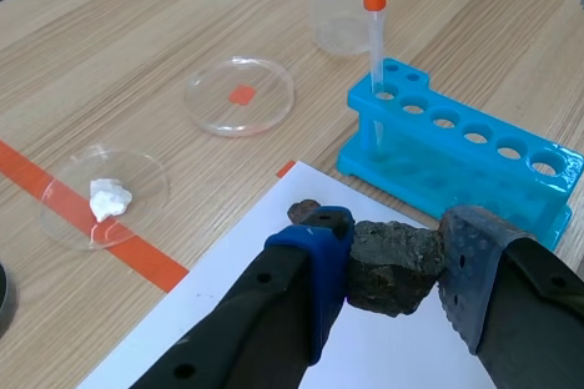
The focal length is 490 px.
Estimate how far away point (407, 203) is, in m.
0.35
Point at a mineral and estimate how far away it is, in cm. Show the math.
Position in the image: (386, 262)
Edge pixels: (348, 261), (439, 276)
Apparent size = sqrt((439 - 348)**2 + (276 - 261)**2) = 92 px
Actual size ~ 2.5 cm
Depth = focal length * actual size / apparent size = 490 * 2.5 / 92 = 13.3 cm
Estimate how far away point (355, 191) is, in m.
0.36
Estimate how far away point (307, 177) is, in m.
0.37
